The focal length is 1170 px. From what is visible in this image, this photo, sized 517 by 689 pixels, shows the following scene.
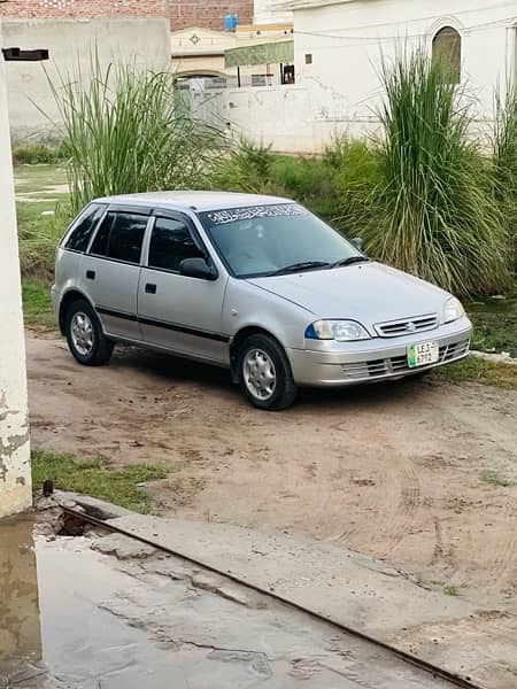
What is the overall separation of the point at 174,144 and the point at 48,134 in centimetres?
2557

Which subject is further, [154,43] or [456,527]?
[154,43]

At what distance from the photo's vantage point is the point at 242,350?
32.2ft

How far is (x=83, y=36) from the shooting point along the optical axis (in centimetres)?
4281

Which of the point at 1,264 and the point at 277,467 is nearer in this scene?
the point at 1,264

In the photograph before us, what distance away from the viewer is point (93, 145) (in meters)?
15.0

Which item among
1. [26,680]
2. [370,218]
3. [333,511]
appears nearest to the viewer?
[26,680]

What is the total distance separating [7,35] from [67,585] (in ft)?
125

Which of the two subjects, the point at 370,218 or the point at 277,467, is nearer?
the point at 277,467

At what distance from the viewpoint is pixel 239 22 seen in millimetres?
69438

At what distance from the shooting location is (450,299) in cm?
1015

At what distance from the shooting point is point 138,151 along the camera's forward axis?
1484 cm

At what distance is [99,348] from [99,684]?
6.87 metres

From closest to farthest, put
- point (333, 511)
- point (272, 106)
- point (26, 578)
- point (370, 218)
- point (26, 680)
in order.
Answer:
1. point (26, 680)
2. point (26, 578)
3. point (333, 511)
4. point (370, 218)
5. point (272, 106)

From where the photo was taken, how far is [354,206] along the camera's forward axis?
1609 cm

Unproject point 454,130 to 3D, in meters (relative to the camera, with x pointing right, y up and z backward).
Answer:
(2.52, 2.76, -15.04)

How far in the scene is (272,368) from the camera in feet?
31.4

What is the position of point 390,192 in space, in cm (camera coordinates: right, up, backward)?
(170, 197, -1512)

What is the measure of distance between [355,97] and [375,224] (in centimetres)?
1605

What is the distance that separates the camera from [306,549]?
6371 mm

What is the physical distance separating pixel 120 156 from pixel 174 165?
32.4 inches

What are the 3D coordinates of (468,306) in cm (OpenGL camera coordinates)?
(266, 49, -1478)

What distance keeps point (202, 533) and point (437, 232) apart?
9.03 metres
